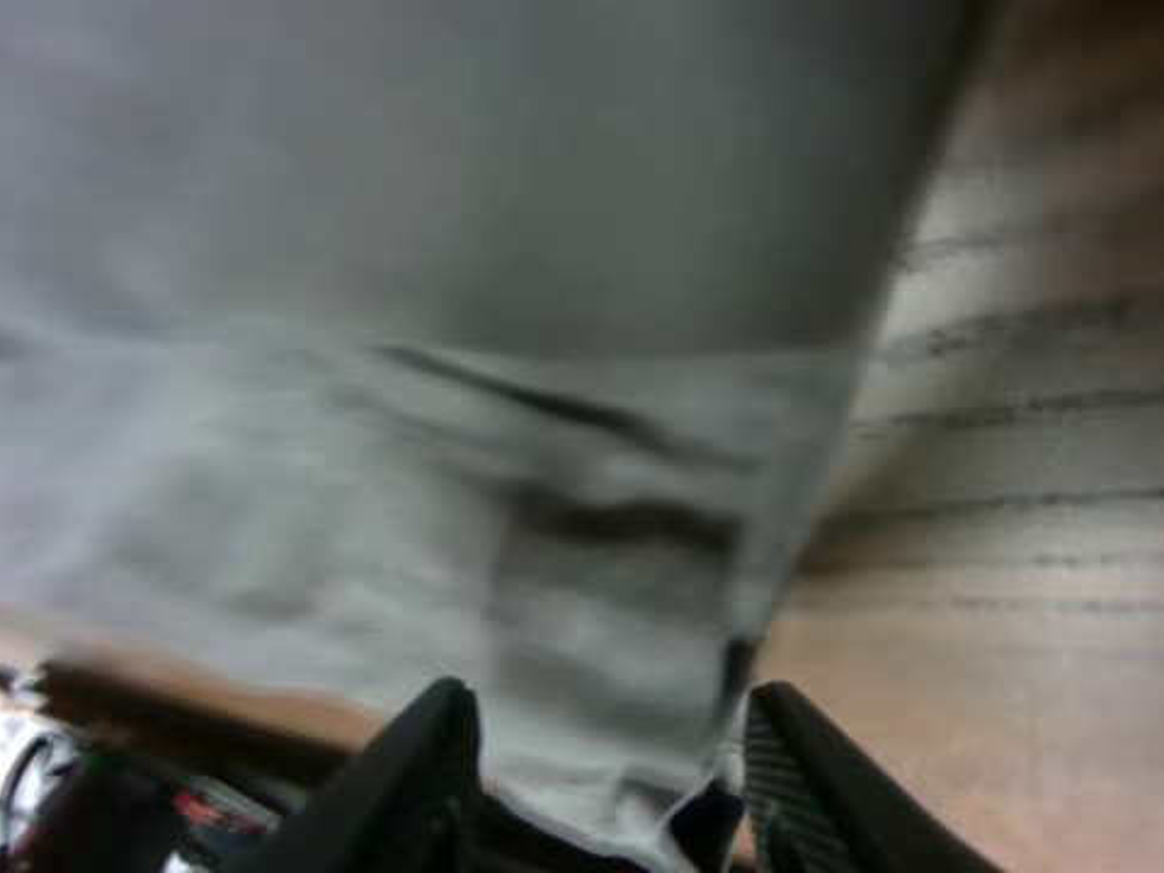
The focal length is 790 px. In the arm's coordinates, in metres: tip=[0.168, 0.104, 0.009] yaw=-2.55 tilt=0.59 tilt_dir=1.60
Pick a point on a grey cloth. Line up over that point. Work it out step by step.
Grey cloth: at (355, 292)
Spot straight below the gripper: (661, 571)
Offset right in the picture ≈ -0.037 m
Offset up in the picture ≈ 0.038 m
Picture right, in the arm's axes = (cos(yaw), sin(yaw)) = (cos(-2.55), sin(-2.55)) = (-0.830, -0.558)
Picture up, in the arm's axes = (-sin(yaw), cos(yaw)) = (0.558, -0.830)
Move = offset right × picture right + offset up × picture up = -0.037 × (-0.830, -0.558) + 0.038 × (0.558, -0.830) = (0.052, -0.011) m
Target = tip + move = (0.168, 0.104) + (0.052, -0.011) = (0.220, 0.093) m
Distance to move = √(0.052² + (-0.011)²) = 0.053 m
Already lined up (within 0.02 m)? 0.053 ≥ 0.02, so no
